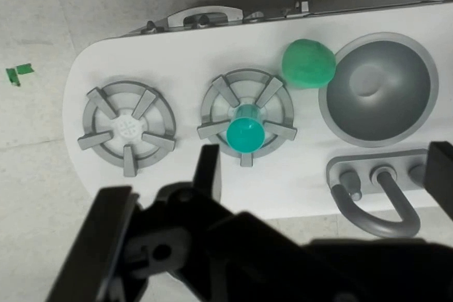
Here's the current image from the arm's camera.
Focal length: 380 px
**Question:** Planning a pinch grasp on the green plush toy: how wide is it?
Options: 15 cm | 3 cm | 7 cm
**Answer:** 7 cm

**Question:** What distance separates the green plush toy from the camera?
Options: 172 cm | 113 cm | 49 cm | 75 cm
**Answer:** 49 cm

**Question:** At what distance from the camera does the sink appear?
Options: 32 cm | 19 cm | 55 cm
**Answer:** 55 cm

